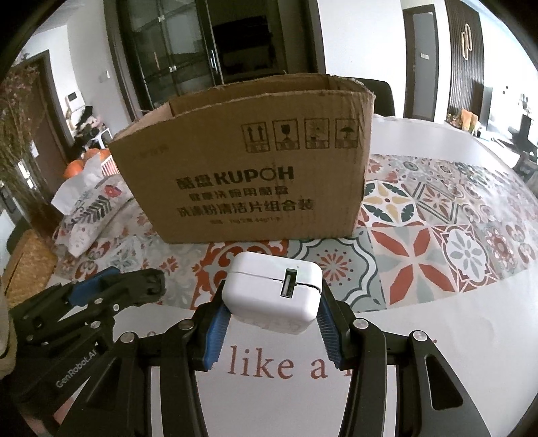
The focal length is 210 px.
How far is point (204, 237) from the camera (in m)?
0.224
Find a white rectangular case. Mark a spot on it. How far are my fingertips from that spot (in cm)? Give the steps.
Where the fingertips would meet: at (273, 288), depth ≈ 12.9 cm
White rectangular case: at (274, 290), depth ≈ 8.3 cm
Ahead = object depth − fingertip depth = 8.3 − 12.9 = -4.6 cm
Right of the fingertips ≈ 0.0 cm
Down from the fingertips ≈ -1.2 cm
Straight-line distance = √(ahead² + right² + down²) = √((-4.6)² + 0.0² + (-1.2)²) = 4.8 cm
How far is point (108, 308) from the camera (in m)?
0.088
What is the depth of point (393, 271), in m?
0.176
